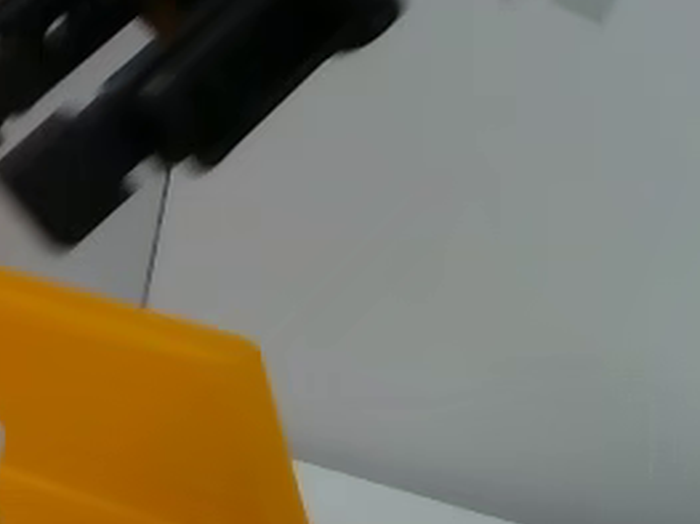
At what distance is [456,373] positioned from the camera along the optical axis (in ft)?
2.704

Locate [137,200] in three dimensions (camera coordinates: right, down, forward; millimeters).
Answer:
(-109, -31, 840)

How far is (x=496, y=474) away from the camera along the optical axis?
824 millimetres

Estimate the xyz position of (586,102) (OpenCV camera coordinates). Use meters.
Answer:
(0.116, -0.078, 0.794)

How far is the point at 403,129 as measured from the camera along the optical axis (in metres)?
0.820

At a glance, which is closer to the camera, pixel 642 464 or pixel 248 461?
pixel 248 461

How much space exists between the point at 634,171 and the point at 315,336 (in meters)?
0.185

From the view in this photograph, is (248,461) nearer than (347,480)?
Yes

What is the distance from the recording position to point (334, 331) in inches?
33.04

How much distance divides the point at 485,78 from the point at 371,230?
0.097m

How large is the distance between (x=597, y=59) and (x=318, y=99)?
14.3 cm

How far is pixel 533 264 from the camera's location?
808 millimetres

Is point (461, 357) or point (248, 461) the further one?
point (461, 357)

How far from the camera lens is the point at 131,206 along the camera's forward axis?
2.742 feet

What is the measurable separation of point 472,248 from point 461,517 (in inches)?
5.33

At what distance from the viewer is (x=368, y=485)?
2.673 feet

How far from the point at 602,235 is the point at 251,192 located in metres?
0.183

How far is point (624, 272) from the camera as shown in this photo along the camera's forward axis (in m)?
0.797

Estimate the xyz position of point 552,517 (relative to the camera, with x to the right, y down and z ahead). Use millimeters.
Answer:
(103, 130, 818)

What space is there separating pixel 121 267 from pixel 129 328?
34.6cm

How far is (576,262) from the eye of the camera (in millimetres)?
802
